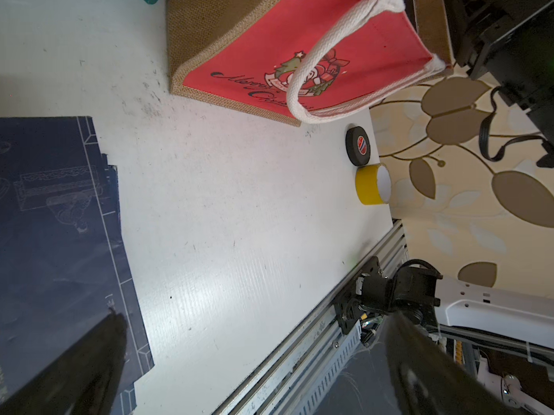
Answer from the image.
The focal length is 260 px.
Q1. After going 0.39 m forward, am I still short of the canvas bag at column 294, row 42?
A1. No

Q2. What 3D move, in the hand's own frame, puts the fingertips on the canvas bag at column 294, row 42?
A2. Go 1.5 in to the right, 3.4 in up and 8.9 in forward.

